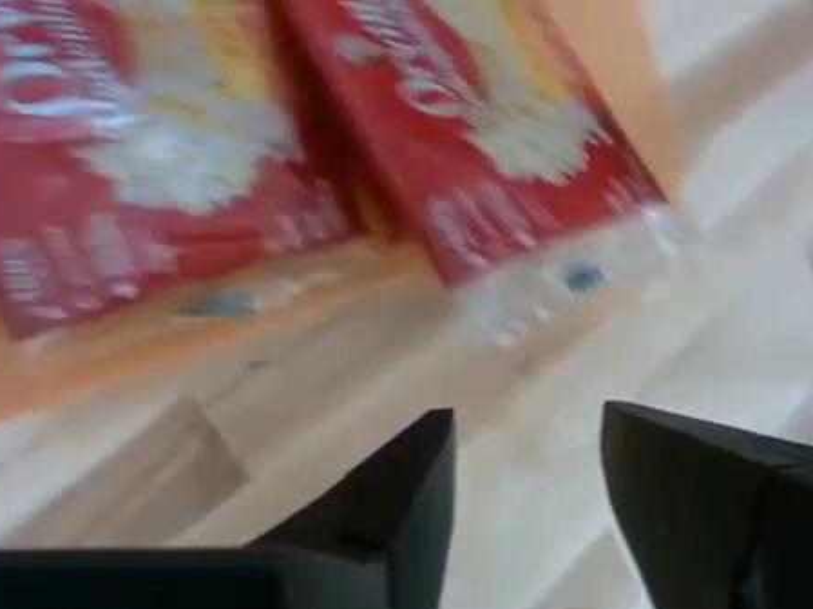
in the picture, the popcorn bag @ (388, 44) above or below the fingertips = above
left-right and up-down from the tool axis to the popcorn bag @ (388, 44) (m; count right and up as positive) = (-0.040, 0.080)
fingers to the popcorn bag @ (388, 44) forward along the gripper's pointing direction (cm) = 12.8
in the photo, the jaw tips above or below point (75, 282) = below
